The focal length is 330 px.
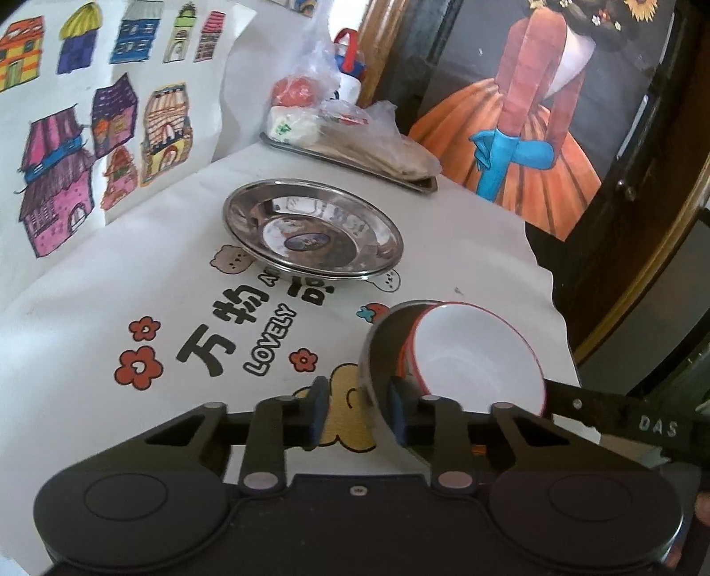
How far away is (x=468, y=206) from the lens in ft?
1.83

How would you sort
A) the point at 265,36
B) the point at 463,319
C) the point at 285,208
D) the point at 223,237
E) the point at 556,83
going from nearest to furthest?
the point at 463,319, the point at 223,237, the point at 285,208, the point at 265,36, the point at 556,83

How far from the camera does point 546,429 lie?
0.07m

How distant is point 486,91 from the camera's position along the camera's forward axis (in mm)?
717

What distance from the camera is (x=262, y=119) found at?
19.08 inches

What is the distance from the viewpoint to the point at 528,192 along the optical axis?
0.88 m

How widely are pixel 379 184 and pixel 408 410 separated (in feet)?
1.46

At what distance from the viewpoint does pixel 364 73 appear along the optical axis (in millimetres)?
543

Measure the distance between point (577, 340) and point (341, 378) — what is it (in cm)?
103.1

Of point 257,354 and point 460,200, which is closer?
point 257,354

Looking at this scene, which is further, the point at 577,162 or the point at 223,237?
the point at 577,162

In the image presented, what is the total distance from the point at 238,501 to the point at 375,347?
12.2 centimetres

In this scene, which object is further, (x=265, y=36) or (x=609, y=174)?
(x=609, y=174)

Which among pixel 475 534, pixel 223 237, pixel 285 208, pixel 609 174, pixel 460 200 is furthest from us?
pixel 609 174

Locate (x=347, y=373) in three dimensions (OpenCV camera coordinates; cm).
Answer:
(-0.7, 4.6, 22.2)

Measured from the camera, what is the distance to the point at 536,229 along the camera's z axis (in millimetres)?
950

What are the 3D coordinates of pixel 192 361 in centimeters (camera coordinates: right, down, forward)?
(-10.3, 3.5, 18.8)

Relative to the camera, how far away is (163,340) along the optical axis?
189 mm

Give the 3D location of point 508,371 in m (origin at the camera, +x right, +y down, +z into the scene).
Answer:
(0.092, 0.040, 0.186)

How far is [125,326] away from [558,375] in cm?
38.6

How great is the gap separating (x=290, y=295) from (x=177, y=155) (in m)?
0.23

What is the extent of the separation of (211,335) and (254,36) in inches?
16.18

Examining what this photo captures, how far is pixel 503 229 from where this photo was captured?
0.54 metres
